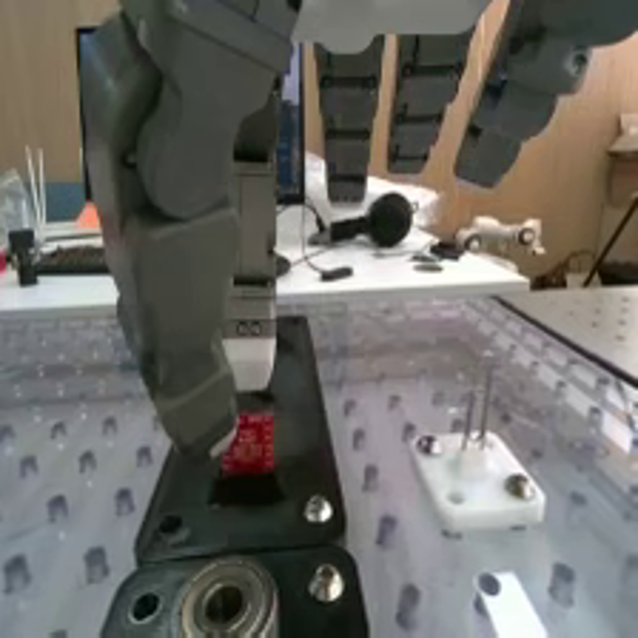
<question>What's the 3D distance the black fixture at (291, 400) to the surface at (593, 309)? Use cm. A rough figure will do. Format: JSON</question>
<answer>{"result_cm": 29}</answer>
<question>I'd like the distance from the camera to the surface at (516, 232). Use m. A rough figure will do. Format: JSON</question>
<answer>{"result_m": 2.45}</answer>
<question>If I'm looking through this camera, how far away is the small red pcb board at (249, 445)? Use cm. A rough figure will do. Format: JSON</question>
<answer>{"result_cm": 14}</answer>
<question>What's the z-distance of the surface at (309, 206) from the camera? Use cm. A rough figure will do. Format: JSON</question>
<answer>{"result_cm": 103}</answer>
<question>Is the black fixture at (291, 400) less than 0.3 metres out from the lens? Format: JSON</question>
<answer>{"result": true}</answer>
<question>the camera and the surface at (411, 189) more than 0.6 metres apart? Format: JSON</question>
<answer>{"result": true}</answer>
